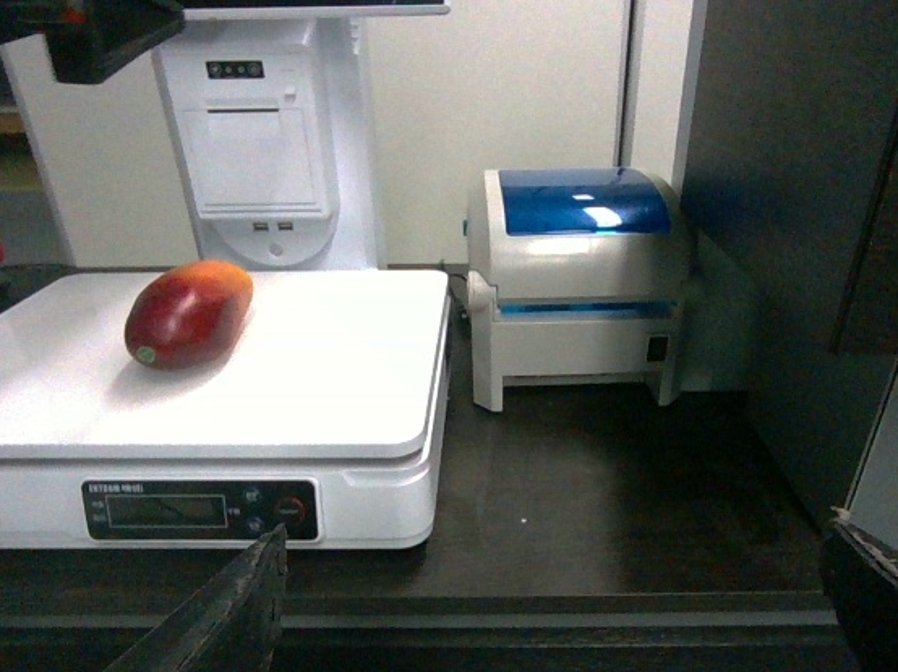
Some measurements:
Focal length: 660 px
(1) Left or right of the gripper: the mango at (x=187, y=313)?
Solution: left
(2) What distance separates the mango at (x=187, y=313) from the camera?
Solution: around 0.397m
